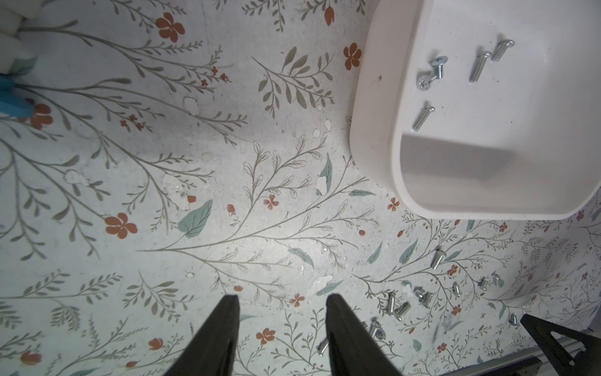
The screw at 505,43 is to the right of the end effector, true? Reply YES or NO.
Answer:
YES
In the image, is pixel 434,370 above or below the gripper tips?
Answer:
below
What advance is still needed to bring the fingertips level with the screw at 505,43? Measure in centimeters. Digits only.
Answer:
15.8
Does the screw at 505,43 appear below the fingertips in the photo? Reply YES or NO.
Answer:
NO
